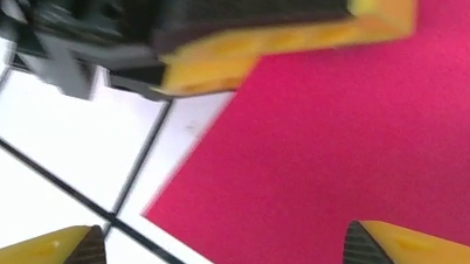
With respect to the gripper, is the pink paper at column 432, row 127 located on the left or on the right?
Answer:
right
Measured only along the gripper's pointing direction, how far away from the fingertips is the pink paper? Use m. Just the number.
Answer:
0.062
